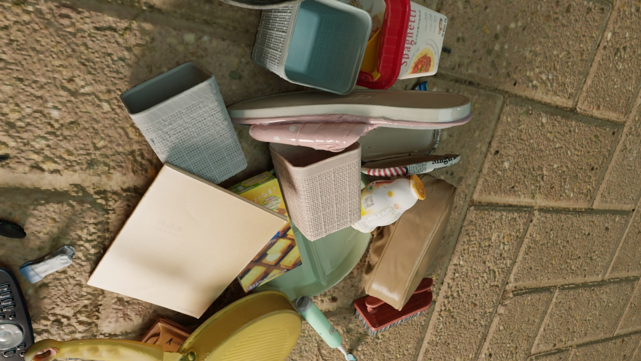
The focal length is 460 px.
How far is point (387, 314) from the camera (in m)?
0.757
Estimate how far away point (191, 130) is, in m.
0.457
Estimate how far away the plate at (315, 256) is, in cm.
66.1
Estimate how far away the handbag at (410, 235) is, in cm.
70.7
